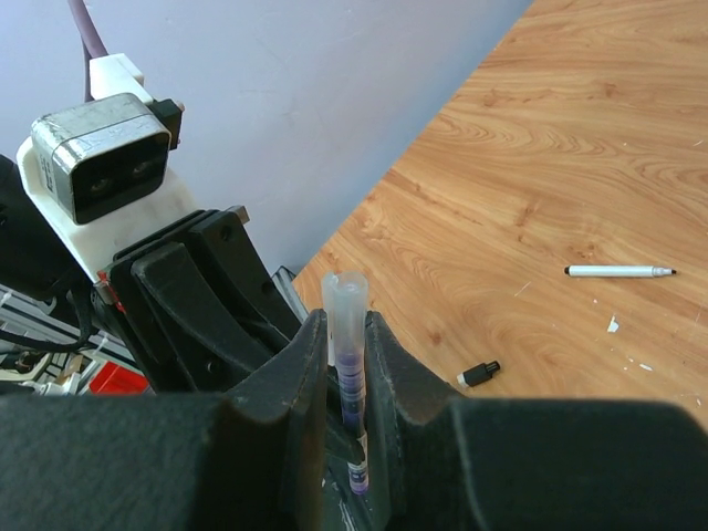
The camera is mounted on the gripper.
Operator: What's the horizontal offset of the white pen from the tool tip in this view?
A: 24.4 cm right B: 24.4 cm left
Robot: A: 24.4 cm right
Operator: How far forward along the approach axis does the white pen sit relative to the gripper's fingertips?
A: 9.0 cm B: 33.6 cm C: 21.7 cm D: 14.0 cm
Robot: D: 14.0 cm
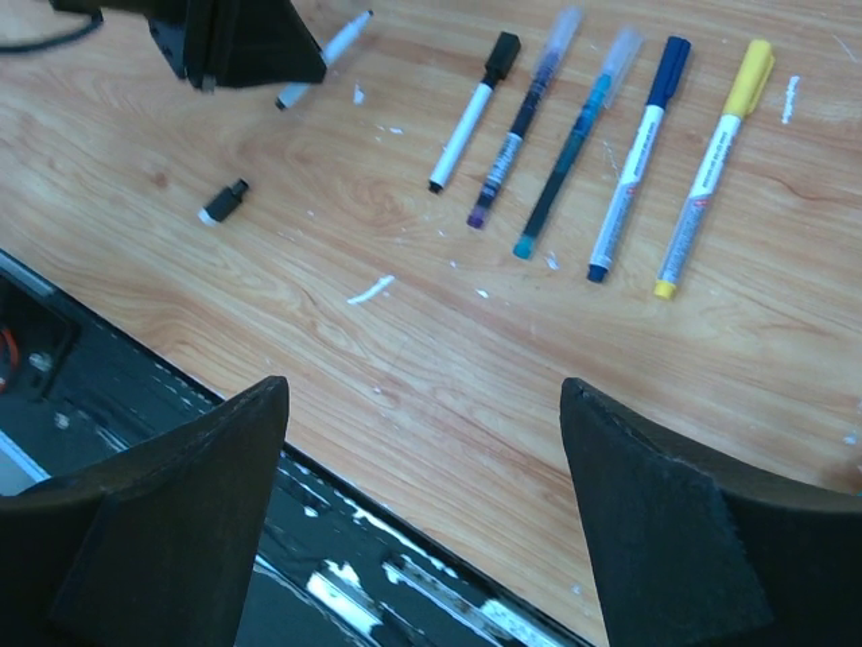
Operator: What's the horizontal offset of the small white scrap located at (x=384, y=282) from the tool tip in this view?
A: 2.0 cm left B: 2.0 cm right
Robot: A: 2.0 cm left
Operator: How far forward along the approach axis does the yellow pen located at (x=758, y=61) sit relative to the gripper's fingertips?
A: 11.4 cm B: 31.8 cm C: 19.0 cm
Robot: C: 19.0 cm
